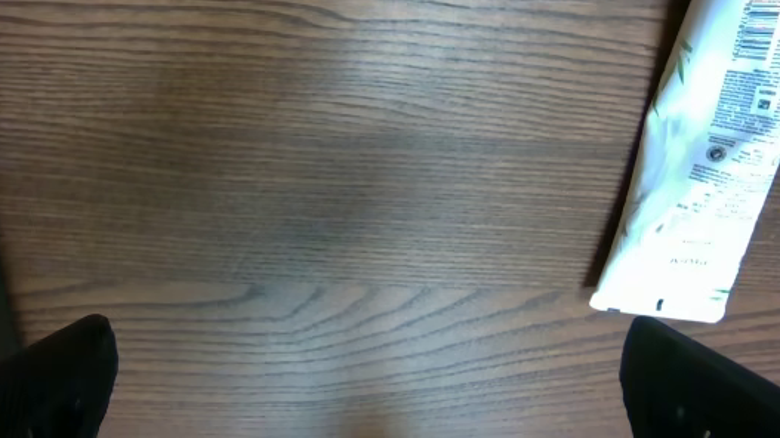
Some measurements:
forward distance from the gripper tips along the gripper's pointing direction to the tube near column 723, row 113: 15.3 cm
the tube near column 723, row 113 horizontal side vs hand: Right
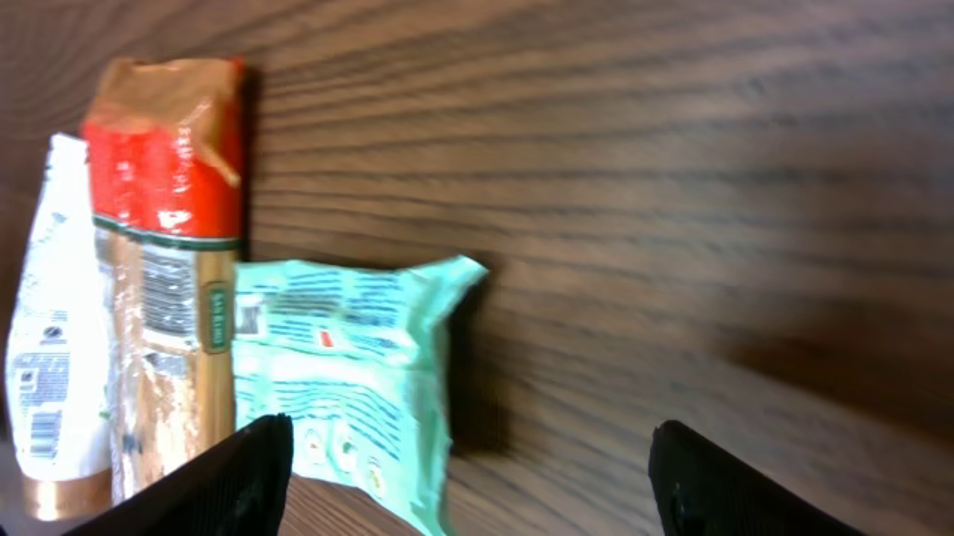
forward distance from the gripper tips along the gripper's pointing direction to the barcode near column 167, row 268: 10.4 cm
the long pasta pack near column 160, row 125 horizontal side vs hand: Left
